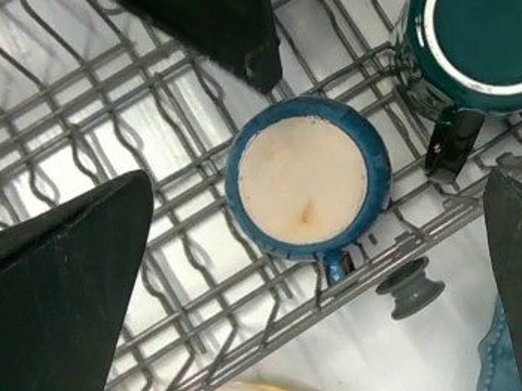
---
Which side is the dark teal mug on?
right
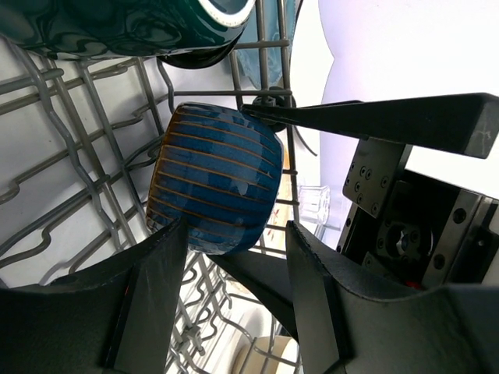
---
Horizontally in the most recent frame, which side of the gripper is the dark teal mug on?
left
